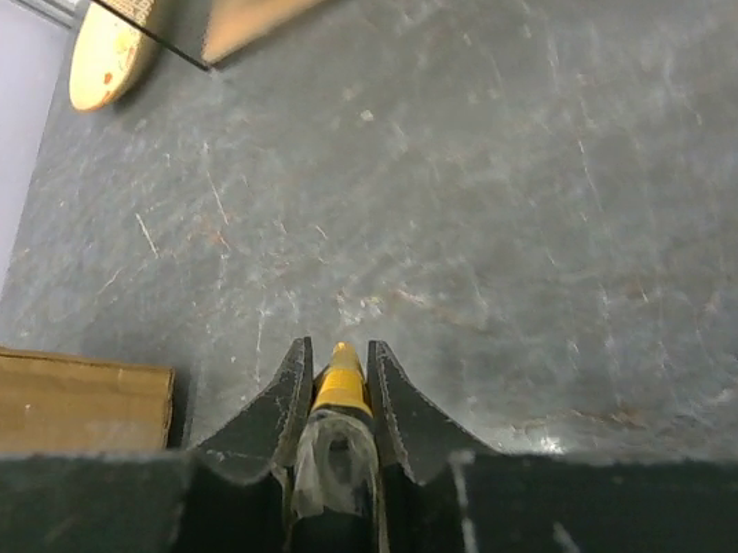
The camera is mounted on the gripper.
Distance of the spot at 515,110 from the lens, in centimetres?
I'd say 22.5 cm.
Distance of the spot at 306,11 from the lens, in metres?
It's 0.348 m away.
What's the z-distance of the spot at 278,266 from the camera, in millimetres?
About 304 mm.
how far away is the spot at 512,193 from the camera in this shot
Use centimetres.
Roughly 21.7 cm.
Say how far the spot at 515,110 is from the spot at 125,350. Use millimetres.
I'd say 327 mm.
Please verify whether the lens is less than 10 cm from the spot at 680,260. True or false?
False.
